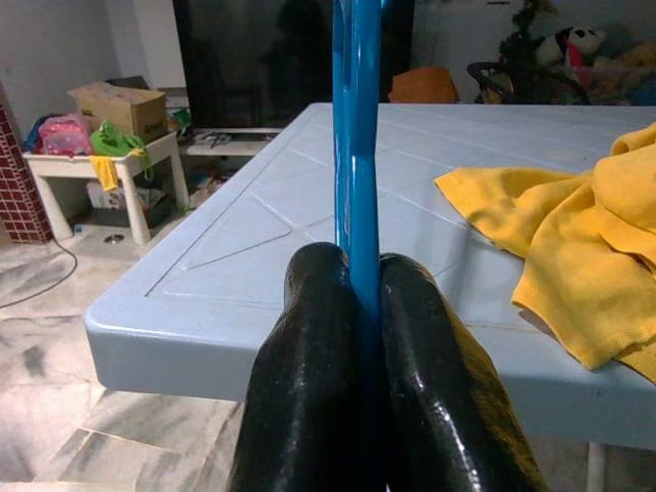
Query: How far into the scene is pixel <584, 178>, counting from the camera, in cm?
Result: 34.7 centimeters
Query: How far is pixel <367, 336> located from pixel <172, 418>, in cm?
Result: 113.8 centimeters
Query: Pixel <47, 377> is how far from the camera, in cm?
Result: 118.4 centimeters
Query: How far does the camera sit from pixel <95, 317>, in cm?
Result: 21.8 centimeters
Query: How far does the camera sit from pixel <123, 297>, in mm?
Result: 236 millimeters
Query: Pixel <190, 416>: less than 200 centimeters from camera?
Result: yes
